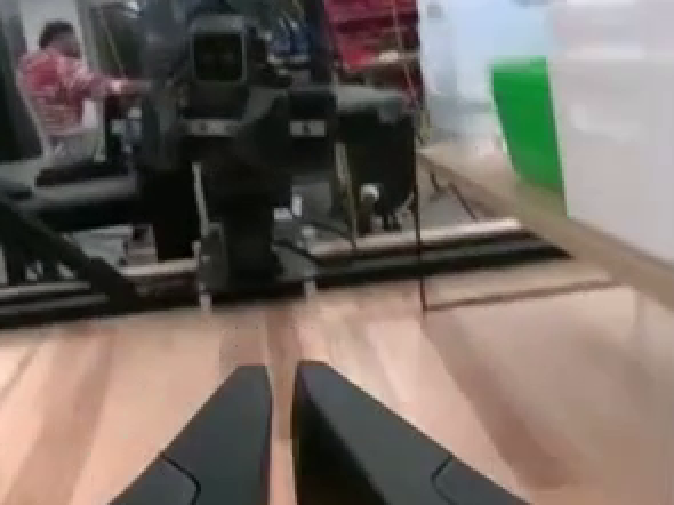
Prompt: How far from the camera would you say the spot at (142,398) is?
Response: It's 531 mm away.

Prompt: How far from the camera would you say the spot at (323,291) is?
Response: It's 719 mm away.

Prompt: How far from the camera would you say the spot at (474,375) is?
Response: It's 539 mm away.

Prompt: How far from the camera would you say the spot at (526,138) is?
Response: It's 480 mm away.

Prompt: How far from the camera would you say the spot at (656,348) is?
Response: It's 562 mm away.

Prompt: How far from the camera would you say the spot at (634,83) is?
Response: It's 312 mm away.

